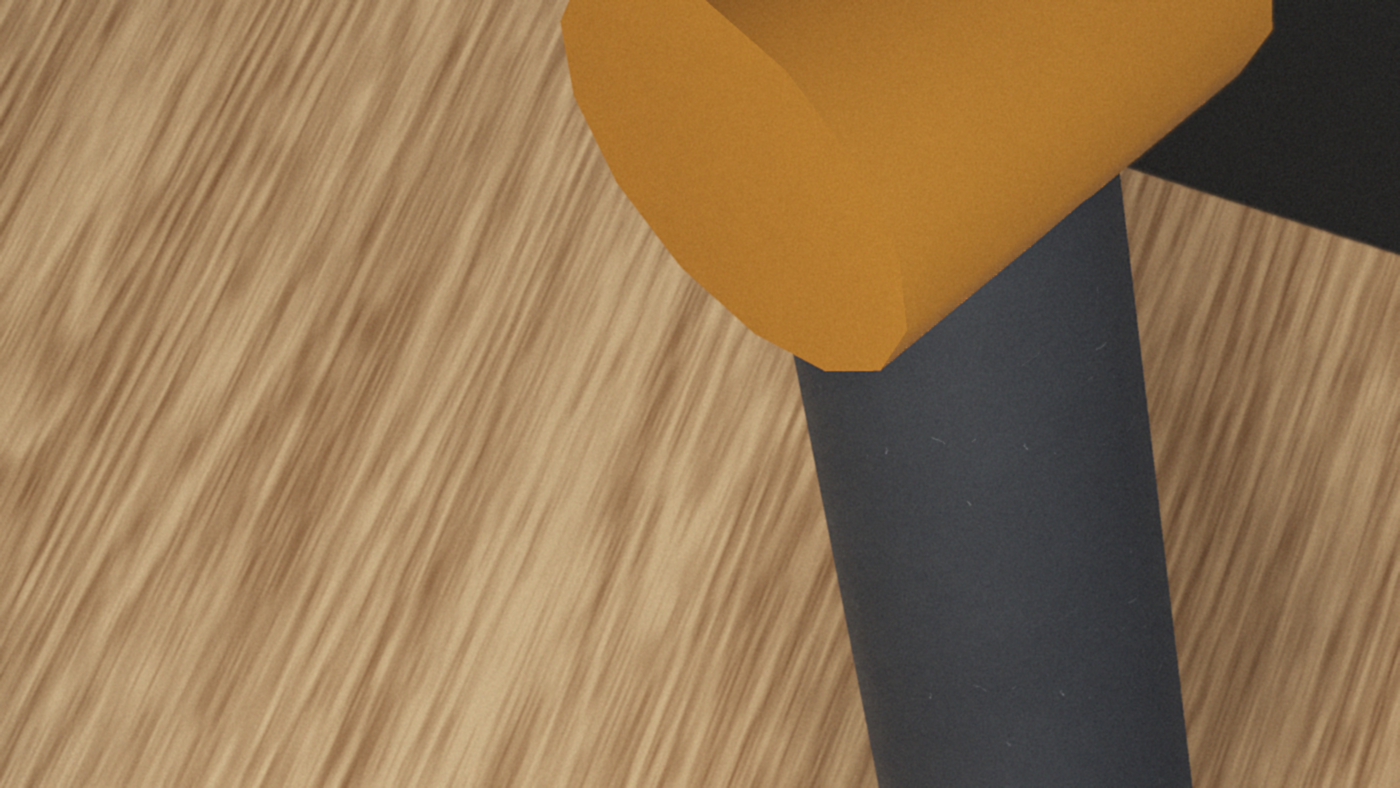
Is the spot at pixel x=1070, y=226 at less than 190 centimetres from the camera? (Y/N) Y.
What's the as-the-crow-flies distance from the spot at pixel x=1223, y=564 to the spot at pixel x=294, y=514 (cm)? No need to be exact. 27
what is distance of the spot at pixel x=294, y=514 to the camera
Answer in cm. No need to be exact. 137
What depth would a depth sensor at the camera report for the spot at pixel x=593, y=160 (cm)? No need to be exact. 143
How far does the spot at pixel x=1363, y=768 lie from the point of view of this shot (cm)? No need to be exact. 134
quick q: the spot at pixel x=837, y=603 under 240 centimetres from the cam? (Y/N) Y.
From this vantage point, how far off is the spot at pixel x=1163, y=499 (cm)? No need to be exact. 138
